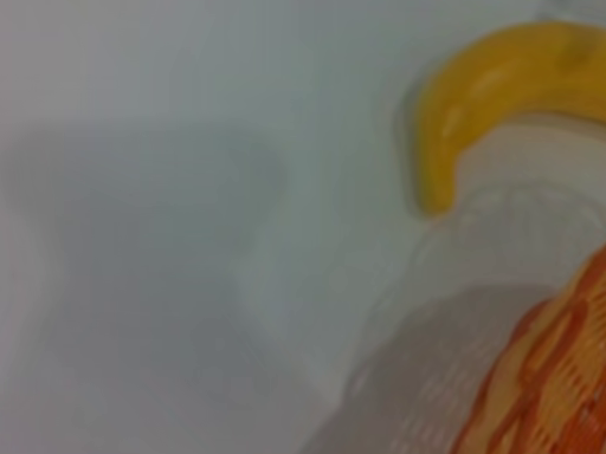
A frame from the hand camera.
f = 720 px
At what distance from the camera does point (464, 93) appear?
321 mm
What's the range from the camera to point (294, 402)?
280 mm
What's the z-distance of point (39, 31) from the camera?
330 mm
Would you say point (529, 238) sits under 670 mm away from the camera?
yes
